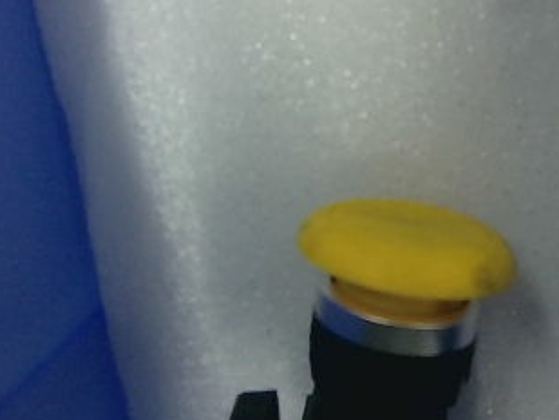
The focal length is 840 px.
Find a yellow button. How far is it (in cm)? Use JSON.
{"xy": [406, 248], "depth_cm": 14.1}
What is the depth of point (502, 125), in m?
0.164
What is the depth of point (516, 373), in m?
0.172
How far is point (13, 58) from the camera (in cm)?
16.0
